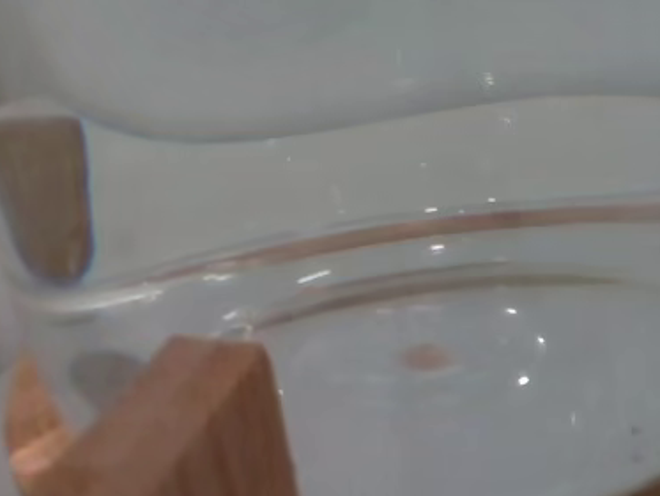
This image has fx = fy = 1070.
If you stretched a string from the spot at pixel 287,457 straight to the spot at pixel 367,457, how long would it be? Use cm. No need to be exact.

4 centimetres

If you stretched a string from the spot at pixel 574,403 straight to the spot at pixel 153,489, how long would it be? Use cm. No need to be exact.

9 centimetres

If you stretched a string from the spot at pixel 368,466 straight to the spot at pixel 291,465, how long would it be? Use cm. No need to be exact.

3 centimetres

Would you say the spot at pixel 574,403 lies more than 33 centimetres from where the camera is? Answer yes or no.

no

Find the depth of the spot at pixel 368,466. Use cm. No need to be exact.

17 centimetres

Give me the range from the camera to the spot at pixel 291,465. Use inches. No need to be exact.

6 inches

